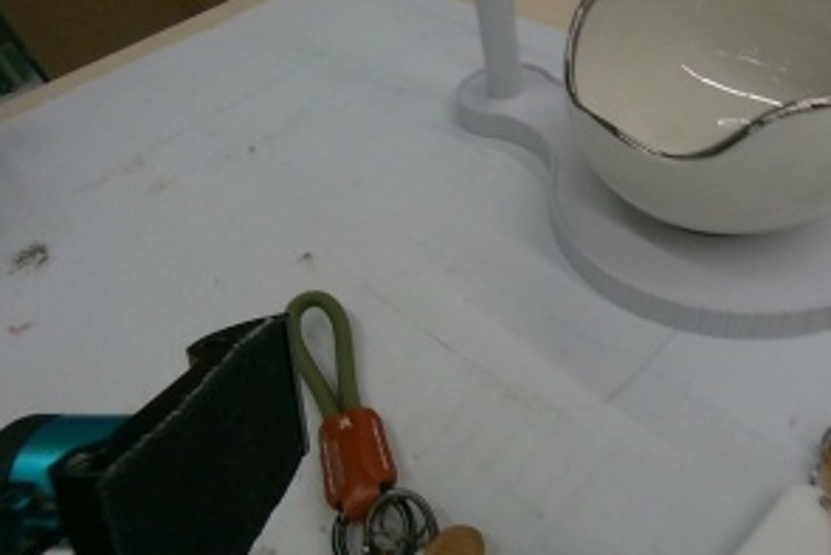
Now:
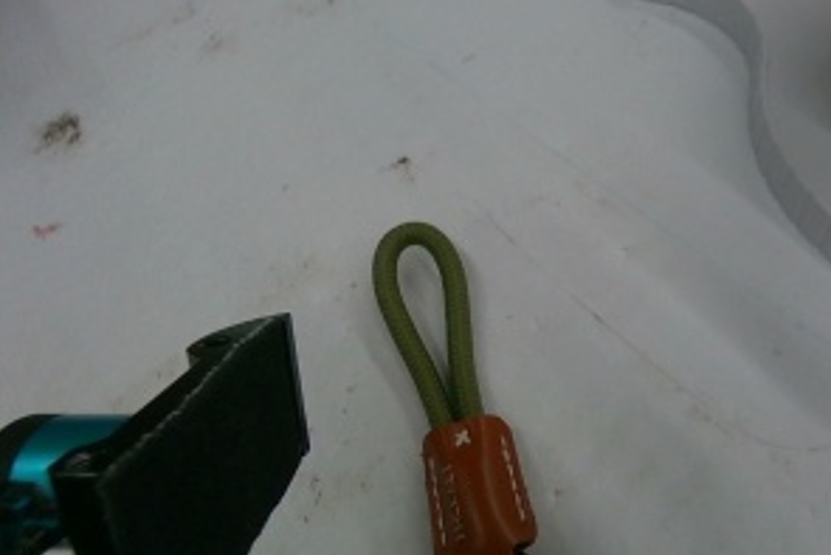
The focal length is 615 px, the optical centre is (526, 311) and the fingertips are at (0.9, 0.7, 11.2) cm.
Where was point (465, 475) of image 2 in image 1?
[346, 446]
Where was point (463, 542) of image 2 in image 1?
[345, 487]
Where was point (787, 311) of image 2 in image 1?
[570, 326]
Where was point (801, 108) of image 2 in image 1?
[579, 199]
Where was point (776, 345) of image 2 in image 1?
[562, 347]
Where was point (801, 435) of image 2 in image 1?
[578, 400]
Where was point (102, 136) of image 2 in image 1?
[66, 258]
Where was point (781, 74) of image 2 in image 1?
[564, 179]
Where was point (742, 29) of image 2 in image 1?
[543, 151]
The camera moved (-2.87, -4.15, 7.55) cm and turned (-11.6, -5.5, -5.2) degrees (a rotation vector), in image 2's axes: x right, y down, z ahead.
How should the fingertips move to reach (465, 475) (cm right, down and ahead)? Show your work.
Same point in image 1: (346, 446)
Lens distortion: small
Corrected for the turn = (346, 446) rotated by (11.6, 5.5, 5.2) degrees = (406, 304)
Disparity in y = 304 - 475 = -171 px
Pixels from centre = 304 - 311 = -7 px
Depth = (focal length * move down - pixels from centre * move ahead) / disparity = (615 * (-4.15) - (-7) * 7.55) / (-171) = (-2552.25 - (-52.85)) / (-171) = -2499.4 / (-171) = 14.6 cm
Right of the camera = (x - centre x) * depth / focal length = (465 - 526) * 14.6 / 615 = -1.4 cm
Down from the camera = (y - centre y) * depth / focal length = (475 - 311) * 14.6 / 615 = 3.9 cm
Offset = (right, down, depth) - fingertips = (-1.4, 3.9, 14.6) - (0.9, 0.7, 11.2) = (-2.3, 3.2, 3.4) cm
Between the fingers? no
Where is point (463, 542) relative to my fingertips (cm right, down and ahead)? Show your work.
Same point in image 1: (345, 487)
Lens distortion: small
Corrected for the turn = (345, 487) rotated by (11.6, 5.5, 5.2) degrees = (404, 342)
Disparity in y = 342 - 542 = -200 px
Pixels from centre = 342 - 311 = 31 px
Depth = (focal length * move down - pixels from centre * move ahead) / disparity = (615 * (-4.15) - 31 * 7.55) / (-200) = (-2552.25 - 234.05) / (-200) = -2786.3 / (-200) = 13.9 cm
Right of the camera = (x - centre x) * depth / focal length = (463 - 526) * 13.9 / 615 = -1.4 cm
Down from the camera = (y - centre y) * depth / focal length = (542 - 311) * 13.9 / 615 = 5.2 cm
Offset = (right, down, depth) - fingertips = (-1.4, 5.2, 13.9) - (0.9, 0.7, 11.2) = (-2.3, 4.5, 2.7) cm
Between the fingers? no
